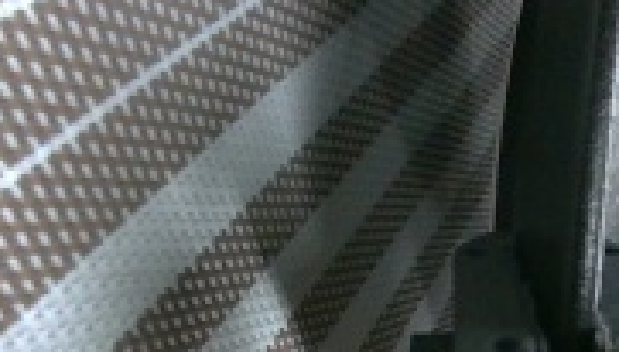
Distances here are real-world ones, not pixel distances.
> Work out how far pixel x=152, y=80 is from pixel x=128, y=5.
I get 0.8 centimetres.
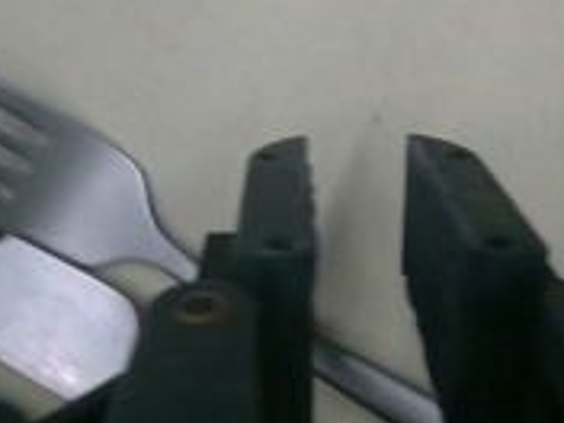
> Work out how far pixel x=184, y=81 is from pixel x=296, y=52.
I get 2.2 centimetres.
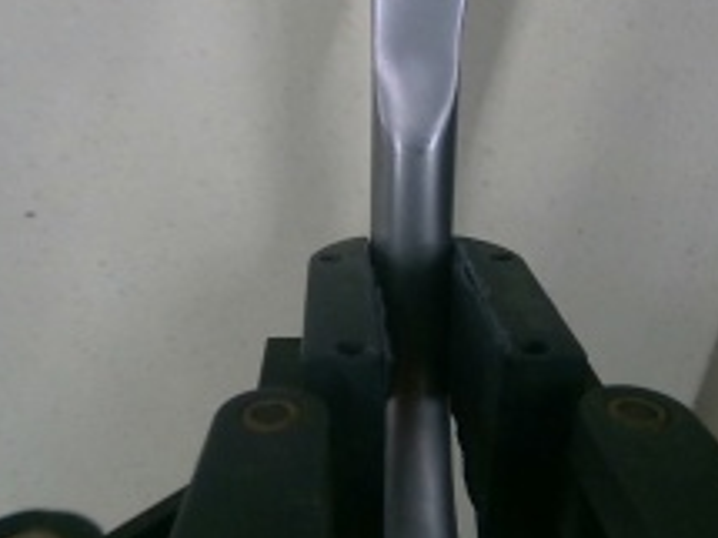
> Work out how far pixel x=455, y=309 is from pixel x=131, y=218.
I get 6.6 centimetres.
